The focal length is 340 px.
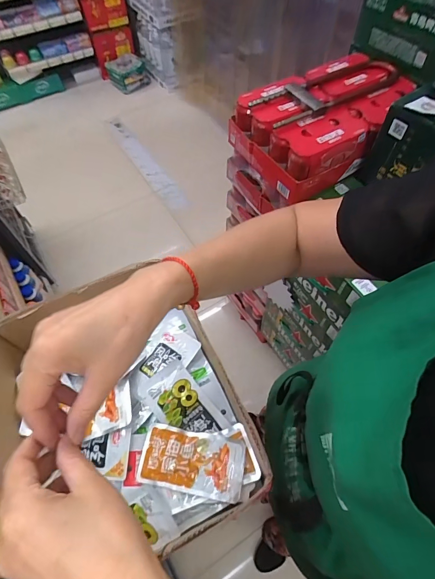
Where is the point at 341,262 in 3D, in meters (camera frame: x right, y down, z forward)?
(0.119, -0.026, 0.330)

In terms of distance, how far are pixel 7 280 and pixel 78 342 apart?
1.158 metres

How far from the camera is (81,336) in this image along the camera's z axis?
0.230m

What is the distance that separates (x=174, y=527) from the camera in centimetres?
39.6

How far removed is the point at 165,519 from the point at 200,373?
0.577ft

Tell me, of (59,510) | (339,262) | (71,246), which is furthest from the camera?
(71,246)

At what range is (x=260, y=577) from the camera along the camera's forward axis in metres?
1.032

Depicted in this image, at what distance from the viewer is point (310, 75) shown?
84.3 centimetres

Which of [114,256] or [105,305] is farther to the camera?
[114,256]

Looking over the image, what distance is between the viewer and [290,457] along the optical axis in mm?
454

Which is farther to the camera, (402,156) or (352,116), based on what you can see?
(352,116)

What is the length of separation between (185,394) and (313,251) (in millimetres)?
257

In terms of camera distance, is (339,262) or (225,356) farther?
(225,356)

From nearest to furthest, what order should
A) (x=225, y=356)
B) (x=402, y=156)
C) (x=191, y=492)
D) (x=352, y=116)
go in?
(x=191, y=492)
(x=402, y=156)
(x=352, y=116)
(x=225, y=356)

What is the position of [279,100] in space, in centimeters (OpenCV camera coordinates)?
(14.3, -43.6, 78.6)

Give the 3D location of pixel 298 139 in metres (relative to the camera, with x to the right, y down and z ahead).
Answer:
(0.170, -0.316, 0.718)

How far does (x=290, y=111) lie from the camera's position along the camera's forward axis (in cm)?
77.7

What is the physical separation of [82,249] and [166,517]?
5.868 ft

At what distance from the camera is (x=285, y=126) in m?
0.729

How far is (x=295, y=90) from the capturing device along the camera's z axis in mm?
793

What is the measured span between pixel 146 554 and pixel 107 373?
0.110m

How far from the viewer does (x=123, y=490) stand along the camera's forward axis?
413 millimetres

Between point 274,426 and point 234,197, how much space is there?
25.26 inches
